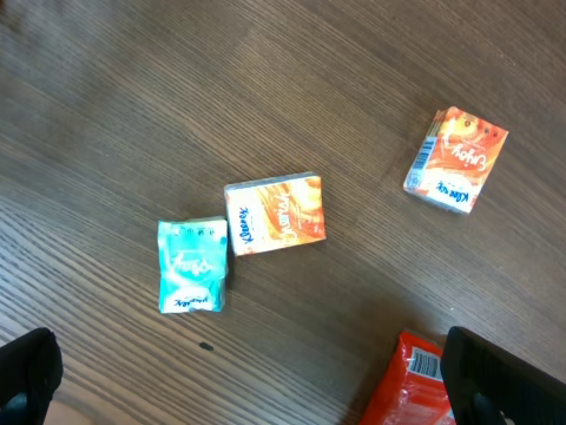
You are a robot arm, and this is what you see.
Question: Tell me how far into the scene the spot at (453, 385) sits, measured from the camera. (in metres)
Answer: 0.094

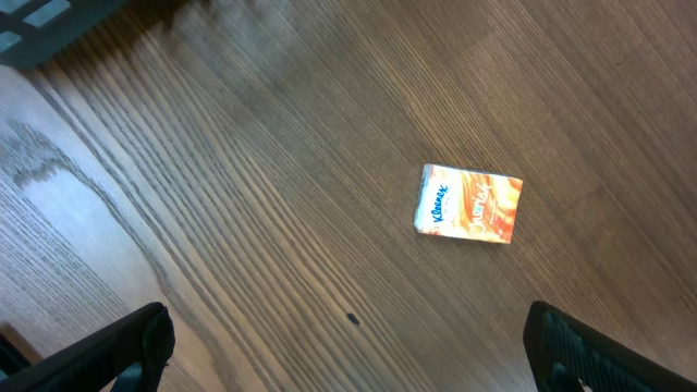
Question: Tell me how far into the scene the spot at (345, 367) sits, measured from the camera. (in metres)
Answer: 0.293

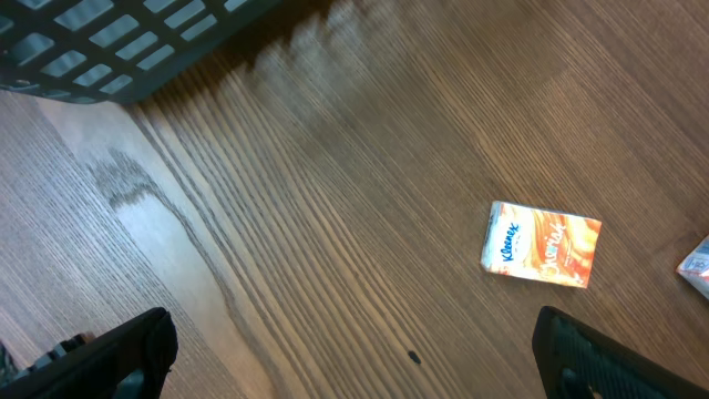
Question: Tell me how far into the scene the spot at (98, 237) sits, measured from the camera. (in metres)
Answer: 0.296

